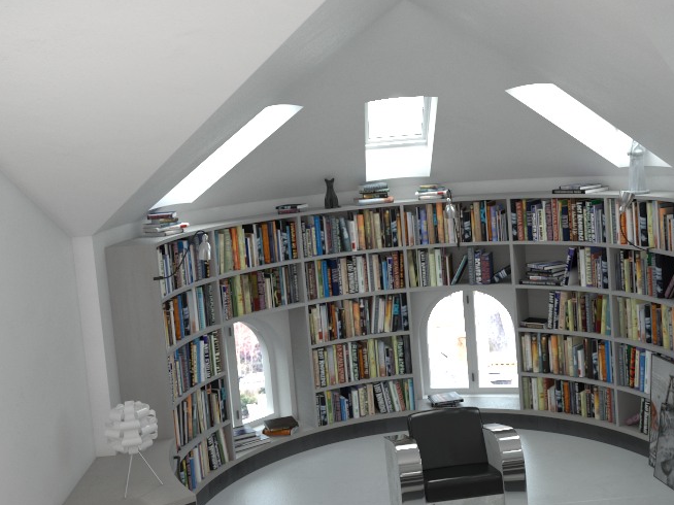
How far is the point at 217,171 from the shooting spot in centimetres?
713

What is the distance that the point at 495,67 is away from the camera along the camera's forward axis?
644 centimetres

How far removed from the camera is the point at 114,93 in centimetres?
406

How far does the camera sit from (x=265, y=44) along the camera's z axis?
3746mm

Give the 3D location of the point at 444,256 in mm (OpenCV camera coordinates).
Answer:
(959, 31, 8116)

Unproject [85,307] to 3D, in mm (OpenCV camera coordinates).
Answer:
(-1650, 359, 6038)

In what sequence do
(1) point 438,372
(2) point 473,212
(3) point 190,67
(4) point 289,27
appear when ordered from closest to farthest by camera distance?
1. (4) point 289,27
2. (3) point 190,67
3. (2) point 473,212
4. (1) point 438,372

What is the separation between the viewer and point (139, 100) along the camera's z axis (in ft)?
13.6

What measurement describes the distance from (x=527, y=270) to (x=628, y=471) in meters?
1.97

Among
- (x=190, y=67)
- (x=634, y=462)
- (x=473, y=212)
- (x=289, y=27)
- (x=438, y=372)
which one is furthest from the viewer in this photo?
(x=438, y=372)

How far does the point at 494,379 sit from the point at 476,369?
24870mm

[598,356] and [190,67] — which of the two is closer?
[190,67]

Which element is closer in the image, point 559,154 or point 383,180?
point 559,154

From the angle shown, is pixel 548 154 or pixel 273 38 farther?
pixel 548 154

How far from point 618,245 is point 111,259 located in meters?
3.82

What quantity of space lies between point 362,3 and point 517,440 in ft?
10.0

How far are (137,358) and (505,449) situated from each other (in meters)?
2.56

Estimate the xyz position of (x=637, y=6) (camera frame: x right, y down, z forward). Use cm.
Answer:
(123, -100, 367)

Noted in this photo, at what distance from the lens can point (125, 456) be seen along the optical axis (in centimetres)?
614

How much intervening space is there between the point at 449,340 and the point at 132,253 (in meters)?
26.9

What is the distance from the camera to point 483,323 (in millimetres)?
32641

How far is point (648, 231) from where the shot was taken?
683 centimetres

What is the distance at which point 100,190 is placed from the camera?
17.1 feet
